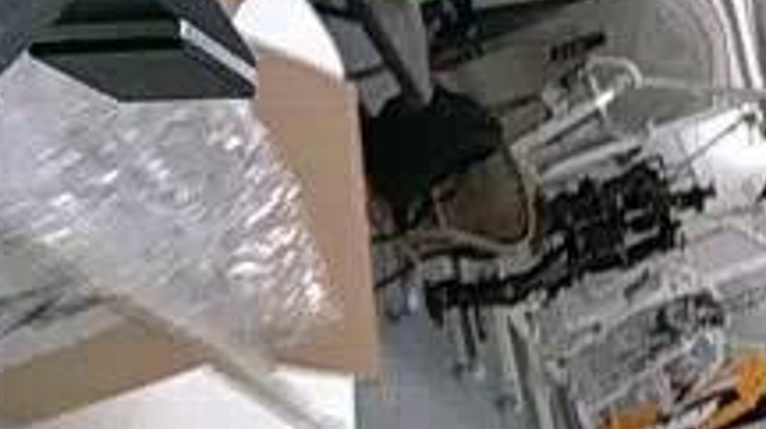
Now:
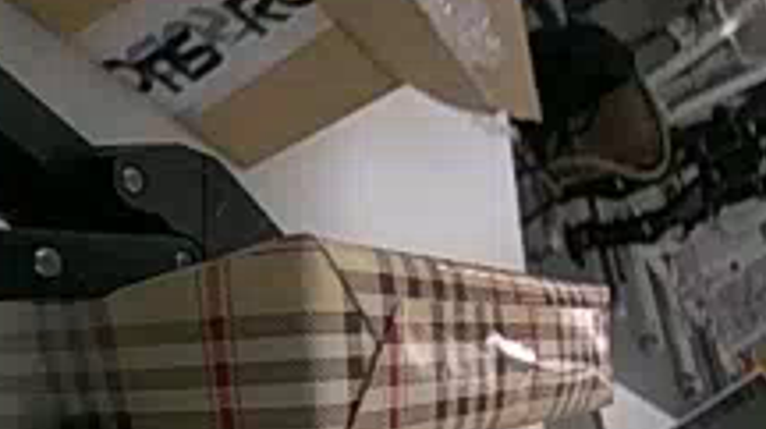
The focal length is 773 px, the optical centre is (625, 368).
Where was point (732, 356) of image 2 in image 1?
[591, 414]
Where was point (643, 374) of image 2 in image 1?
out of view
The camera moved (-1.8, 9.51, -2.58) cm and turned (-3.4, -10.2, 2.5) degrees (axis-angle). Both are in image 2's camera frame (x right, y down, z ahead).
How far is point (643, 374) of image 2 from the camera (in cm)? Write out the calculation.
Same point in image 1: out of view, so can't triangulate
Depth ≈ 407.3 cm
